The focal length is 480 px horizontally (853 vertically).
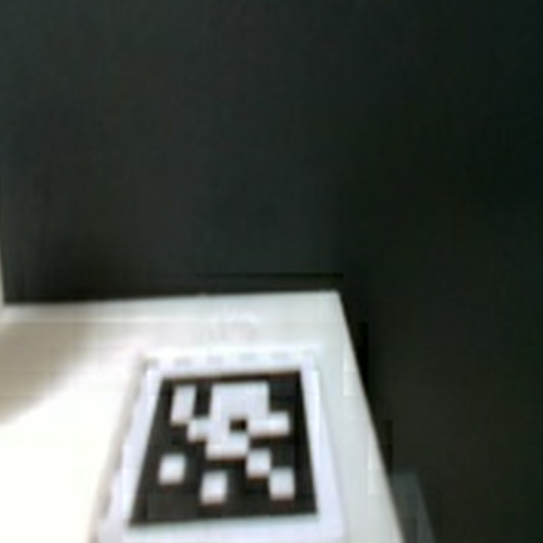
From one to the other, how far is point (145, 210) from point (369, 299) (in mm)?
42

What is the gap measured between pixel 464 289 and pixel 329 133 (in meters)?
0.03

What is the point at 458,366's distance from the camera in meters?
0.09

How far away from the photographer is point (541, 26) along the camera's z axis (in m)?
0.08

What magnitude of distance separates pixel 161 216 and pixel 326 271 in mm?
30

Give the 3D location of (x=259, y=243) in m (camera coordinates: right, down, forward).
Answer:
(-0.002, -0.003, 0.087)

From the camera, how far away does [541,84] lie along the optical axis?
8.3 cm

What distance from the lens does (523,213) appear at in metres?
0.09

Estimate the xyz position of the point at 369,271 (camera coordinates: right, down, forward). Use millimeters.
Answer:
(18, 0, 89)

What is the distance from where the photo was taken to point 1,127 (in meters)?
0.08

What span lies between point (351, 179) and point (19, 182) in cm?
5.7

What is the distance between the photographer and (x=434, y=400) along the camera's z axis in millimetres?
94

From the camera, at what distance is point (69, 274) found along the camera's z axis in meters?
0.09

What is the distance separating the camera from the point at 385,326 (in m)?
0.09

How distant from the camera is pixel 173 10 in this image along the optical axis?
0.258 ft

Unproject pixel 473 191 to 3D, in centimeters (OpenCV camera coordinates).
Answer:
(3.6, -0.8, 8.6)
